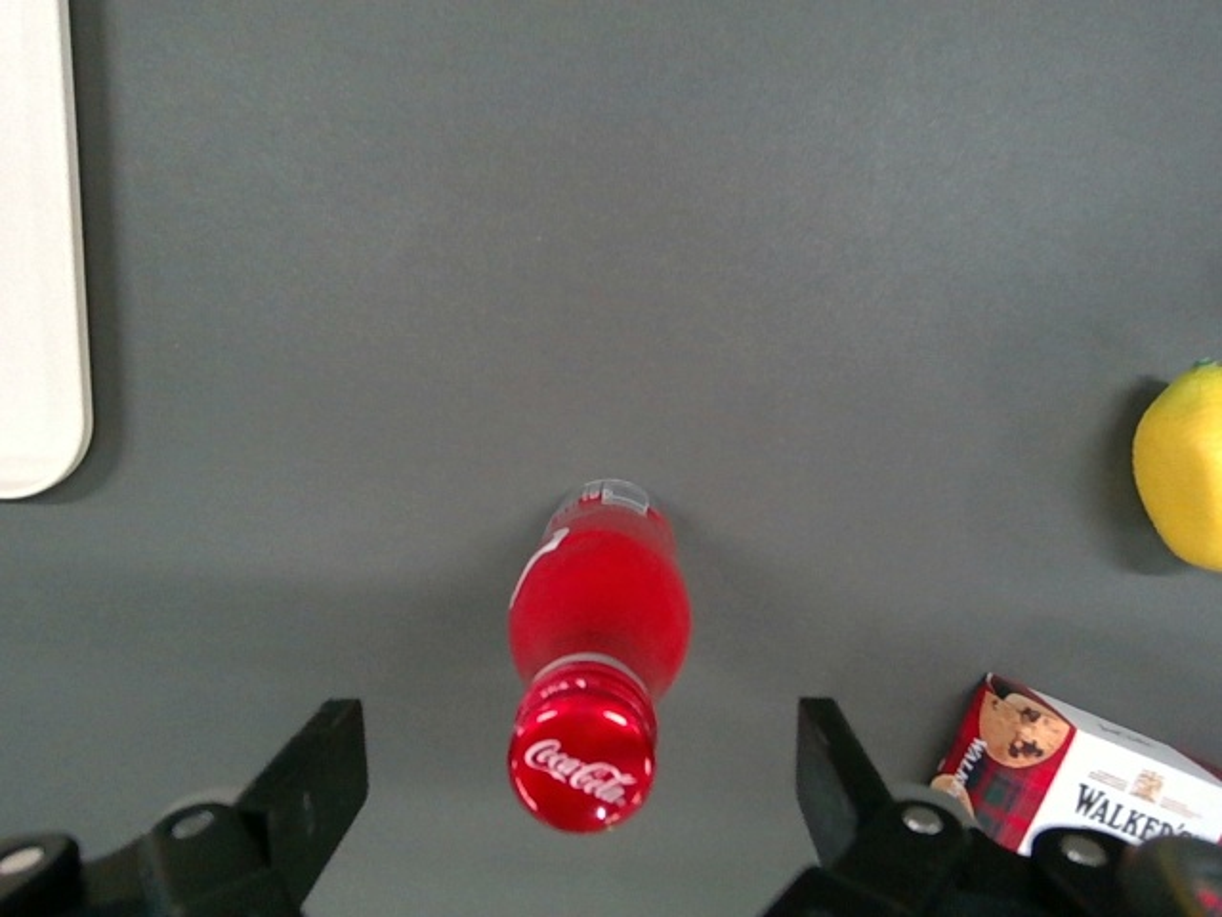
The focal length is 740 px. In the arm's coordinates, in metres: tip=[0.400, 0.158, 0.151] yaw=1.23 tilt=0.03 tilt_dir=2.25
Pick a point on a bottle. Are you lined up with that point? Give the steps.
Bottle: pixel (600, 616)
Where the gripper would land: (573, 712)
Gap right in the image: about 0.005 m
Gap up in the image: about 0.012 m
Image right, in the arm's axes = (cos(yaw), sin(yaw)) = (cos(1.23), sin(1.23)) = (0.334, 0.942)
Image up, in the arm's axes = (-sin(yaw), cos(yaw)) = (-0.942, 0.334)
Move = gap right * image right + gap up * image up = 0.005 * (0.334, 0.942) + 0.012 * (-0.942, 0.334) = (-0.010, 0.009) m
Goal = tip + move = (0.400, 0.158) + (-0.010, 0.009) = (0.390, 0.167) m
Length of the move = sqrt((-0.010)^2 + 0.009^2) = 0.013 m
Lined up (within 0.02 m)? 0.013 < 0.02, so yes
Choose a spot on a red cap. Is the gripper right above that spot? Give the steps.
Red cap: pixel (587, 726)
Where the gripper would land: (573, 712)
Gap right in the image: about 0.003 m
Gap up in the image: about 0.002 m
Image right, in the arm's axes = (cos(yaw), sin(yaw)) = (cos(1.23), sin(1.23)) = (0.334, 0.942)
Image up, in the arm's axes = (-sin(yaw), cos(yaw)) = (-0.942, 0.334)
Move = gap right * image right + gap up * image up = 0.003 * (0.334, 0.942) + 0.002 * (-0.942, 0.334) = (-0.001, 0.003) m
Goal = tip + move = (0.400, 0.158) + (-0.001, 0.003) = (0.399, 0.161) m
Length of the move = sqrt((-0.001)^2 + 0.003^2) = 0.003 m
Lined up (within 0.02 m)? 0.003 < 0.02, so yes
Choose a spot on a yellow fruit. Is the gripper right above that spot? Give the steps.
Yellow fruit: pixel (1177, 444)
Where the gripper would land: (573, 712)
Gap right in the image: about 0.231 m
Gap up in the image: about 0.040 m
Image right, in the arm's axes = (cos(yaw), sin(yaw)) = (cos(1.23), sin(1.23)) = (0.334, 0.942)
Image up, in the arm's axes = (-sin(yaw), cos(yaw)) = (-0.942, 0.334)
Move = gap right * image right + gap up * image up = 0.231 * (0.334, 0.942) + 0.040 * (-0.942, 0.334) = (0.039, 0.231) m
Goal = tip + move = (0.400, 0.158) + (0.039, 0.231) = (0.439, 0.389) m
Length of the move = sqrt(0.039^2 + 0.231^2) = 0.234 m
Lined up (within 0.02 m)? 0.234 >= 0.02, so no
